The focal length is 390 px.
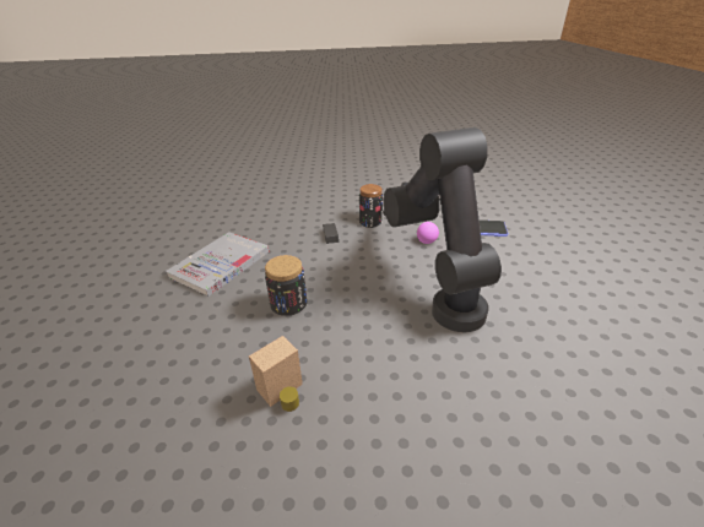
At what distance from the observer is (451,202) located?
2.290ft

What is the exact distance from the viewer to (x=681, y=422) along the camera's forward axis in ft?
2.002

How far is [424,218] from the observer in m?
0.800

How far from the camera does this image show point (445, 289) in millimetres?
742

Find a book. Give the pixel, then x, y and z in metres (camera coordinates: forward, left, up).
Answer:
[217,262], at (0.944, 0.329, 0.002)

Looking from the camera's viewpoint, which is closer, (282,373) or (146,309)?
(282,373)

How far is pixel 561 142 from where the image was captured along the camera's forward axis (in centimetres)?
164.9

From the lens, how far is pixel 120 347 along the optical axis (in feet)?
2.456

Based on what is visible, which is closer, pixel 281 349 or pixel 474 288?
pixel 281 349

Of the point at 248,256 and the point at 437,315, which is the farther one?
the point at 248,256

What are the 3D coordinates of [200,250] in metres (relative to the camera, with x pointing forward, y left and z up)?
(0.990, 0.390, 0.033)

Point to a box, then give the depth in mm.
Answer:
(275, 369), 605 mm

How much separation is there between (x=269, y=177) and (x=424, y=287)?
80.8cm

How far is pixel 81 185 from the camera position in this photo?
1.401m

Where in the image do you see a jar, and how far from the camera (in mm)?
[371, 205], 1058 mm

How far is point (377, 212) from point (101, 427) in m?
0.774

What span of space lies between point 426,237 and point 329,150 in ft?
2.700

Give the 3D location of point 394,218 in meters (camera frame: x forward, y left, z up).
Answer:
(0.798, -0.087, 0.092)

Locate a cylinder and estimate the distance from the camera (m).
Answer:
(290, 398), 0.621 m

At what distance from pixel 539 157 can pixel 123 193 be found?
154.5 cm

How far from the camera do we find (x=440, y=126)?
1.878 m
